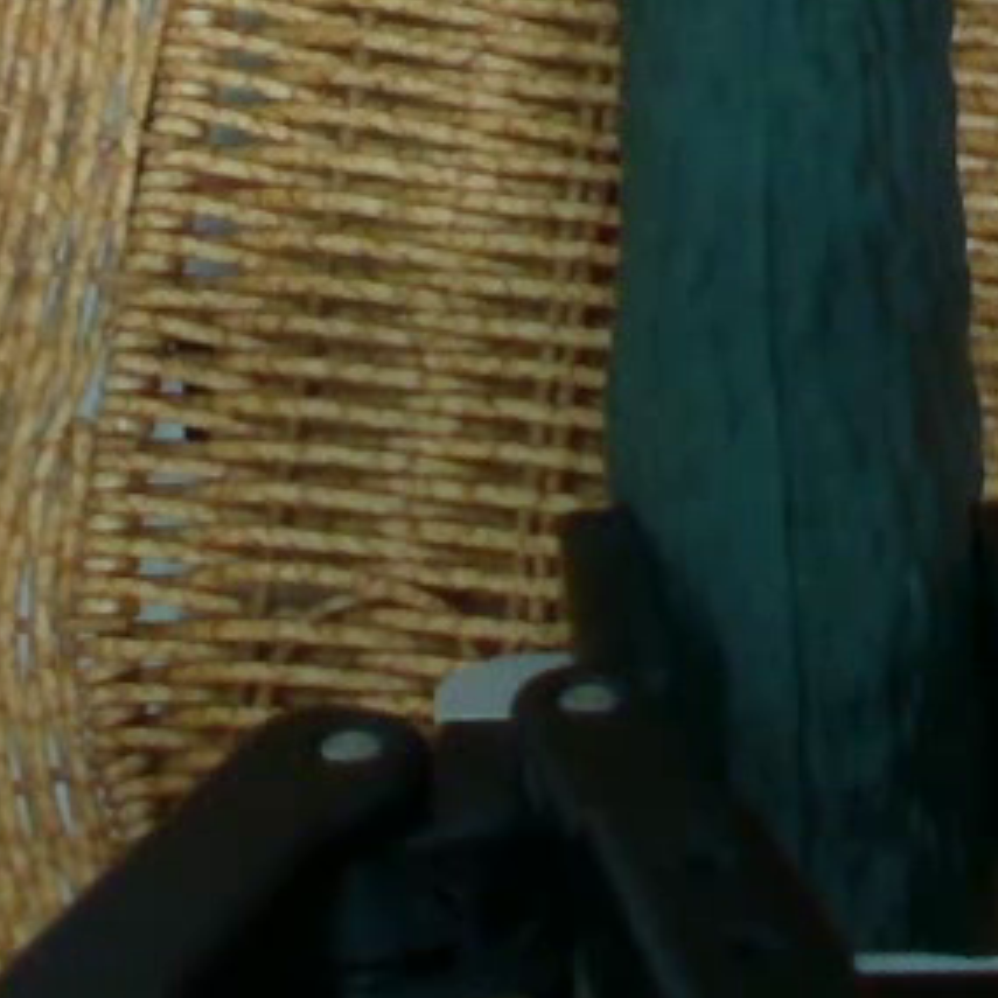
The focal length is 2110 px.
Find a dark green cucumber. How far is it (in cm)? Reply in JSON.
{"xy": [793, 390], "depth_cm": 18.0}
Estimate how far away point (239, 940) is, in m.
0.122
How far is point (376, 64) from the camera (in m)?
0.278
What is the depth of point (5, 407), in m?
0.273
